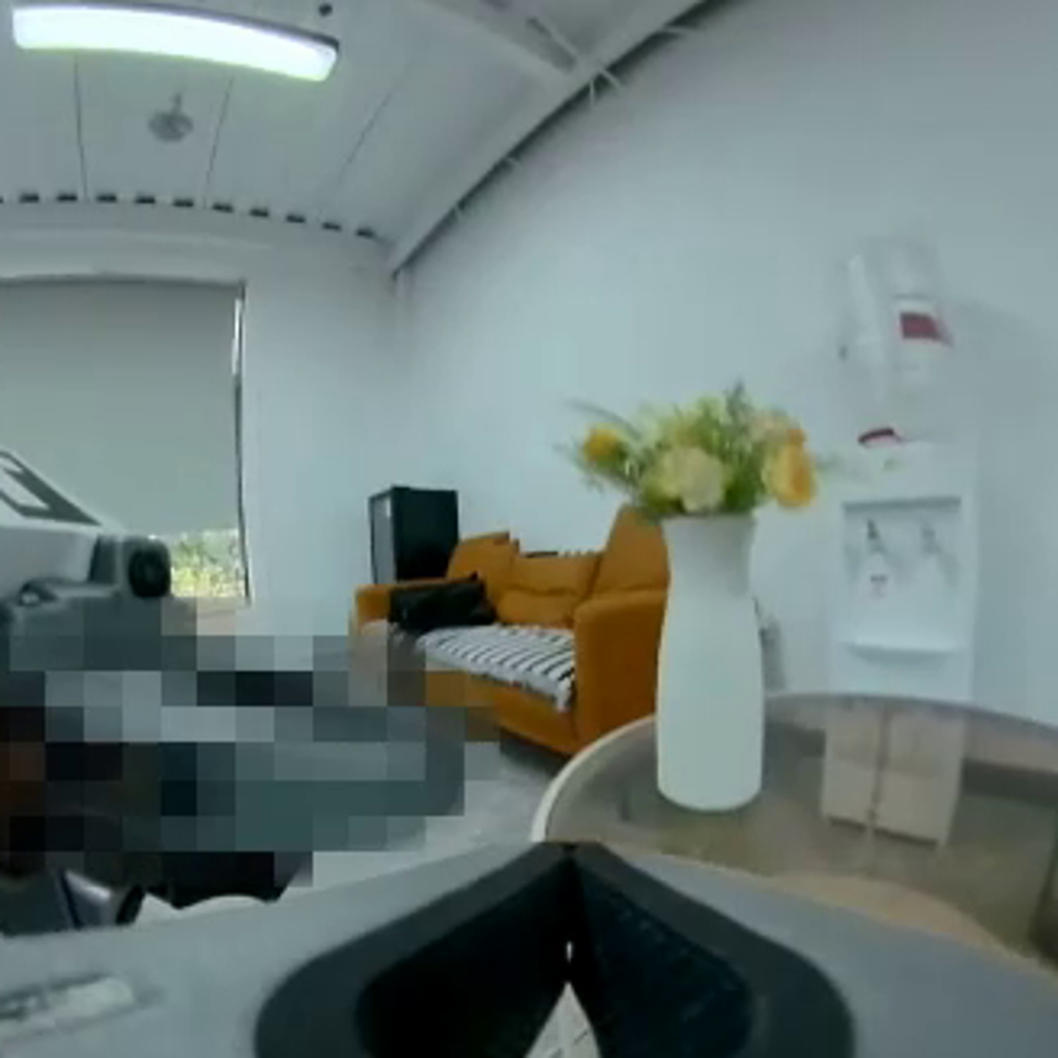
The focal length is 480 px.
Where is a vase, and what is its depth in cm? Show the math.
Location: (711, 656)
Edge pixels: (659, 662), (762, 662)
Size in the image = 762 - 659 = 103 px
Actual size: about 8.5 cm
Distance = focal length * actual size / size in the image = 480 * 8.5 / 103 = 39.6 cm
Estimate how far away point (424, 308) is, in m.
2.859
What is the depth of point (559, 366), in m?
2.023
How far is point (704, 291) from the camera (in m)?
1.475
